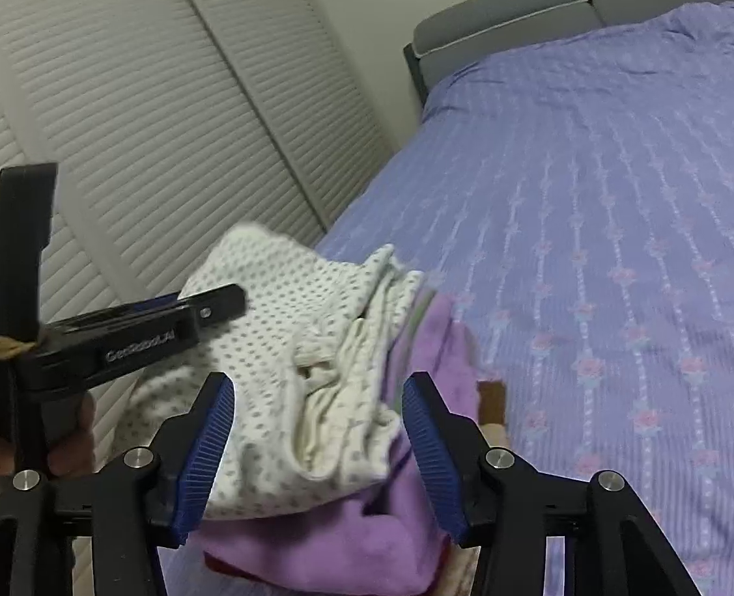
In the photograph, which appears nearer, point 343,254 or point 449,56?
point 343,254

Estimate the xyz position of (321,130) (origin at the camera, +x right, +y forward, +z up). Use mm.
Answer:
(-210, 1827, 818)

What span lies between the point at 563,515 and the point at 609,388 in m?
0.265

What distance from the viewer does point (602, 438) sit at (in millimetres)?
250

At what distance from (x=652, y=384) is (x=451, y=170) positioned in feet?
2.015

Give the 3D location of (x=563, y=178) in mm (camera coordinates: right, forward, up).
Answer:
(305, 539, 174)

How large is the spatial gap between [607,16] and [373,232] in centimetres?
150.8

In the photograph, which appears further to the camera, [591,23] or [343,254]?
[591,23]

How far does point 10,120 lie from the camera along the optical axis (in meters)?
0.682

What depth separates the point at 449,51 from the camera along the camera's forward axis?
156.0 centimetres

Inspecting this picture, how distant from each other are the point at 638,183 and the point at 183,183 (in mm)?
1269

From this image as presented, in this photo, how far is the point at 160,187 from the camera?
1.126 m

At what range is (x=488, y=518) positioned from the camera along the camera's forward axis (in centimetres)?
6.7

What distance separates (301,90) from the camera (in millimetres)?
1730

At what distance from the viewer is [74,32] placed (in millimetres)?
804

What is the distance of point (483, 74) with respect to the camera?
4.259 feet

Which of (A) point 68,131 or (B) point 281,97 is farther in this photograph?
(B) point 281,97

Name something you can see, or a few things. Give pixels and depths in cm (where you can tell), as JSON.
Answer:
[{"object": "lilac flowered bedspread", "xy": [637, 215], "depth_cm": 39.4}, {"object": "purple garment", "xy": [363, 534]}]
